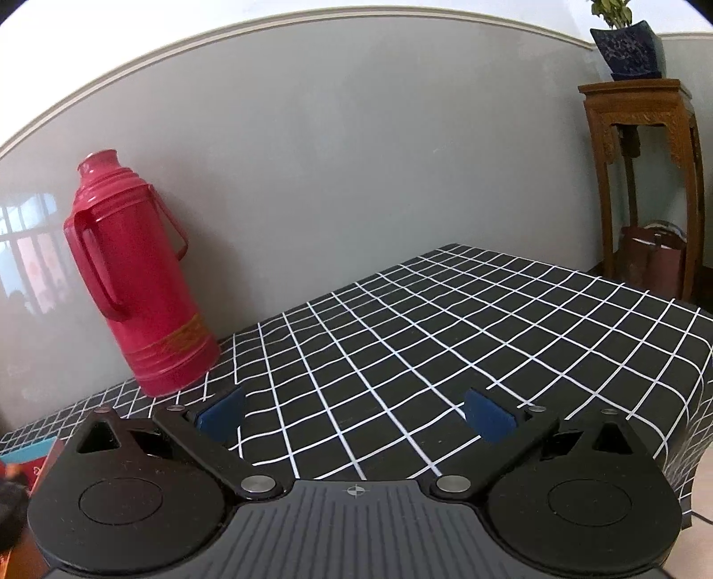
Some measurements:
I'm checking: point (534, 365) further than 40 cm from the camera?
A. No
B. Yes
A

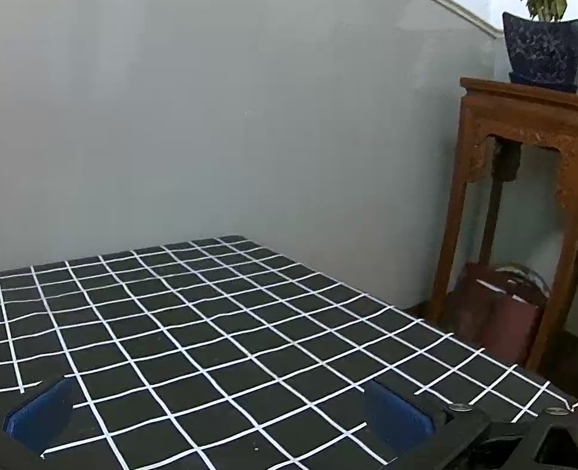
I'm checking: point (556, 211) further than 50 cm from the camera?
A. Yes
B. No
A

